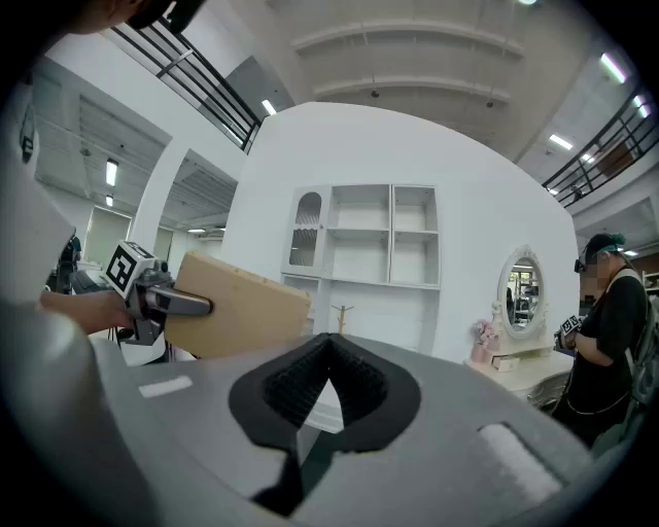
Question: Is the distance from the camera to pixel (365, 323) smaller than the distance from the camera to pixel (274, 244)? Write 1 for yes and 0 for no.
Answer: 1

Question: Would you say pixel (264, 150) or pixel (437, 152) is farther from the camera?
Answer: Pixel (264, 150).

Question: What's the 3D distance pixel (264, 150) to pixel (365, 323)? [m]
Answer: About 2.3 meters.

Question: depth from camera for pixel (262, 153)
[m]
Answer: About 1.7 meters.

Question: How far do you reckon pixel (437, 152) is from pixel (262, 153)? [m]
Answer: About 2.0 meters.

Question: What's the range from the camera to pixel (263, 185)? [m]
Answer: About 1.6 meters.

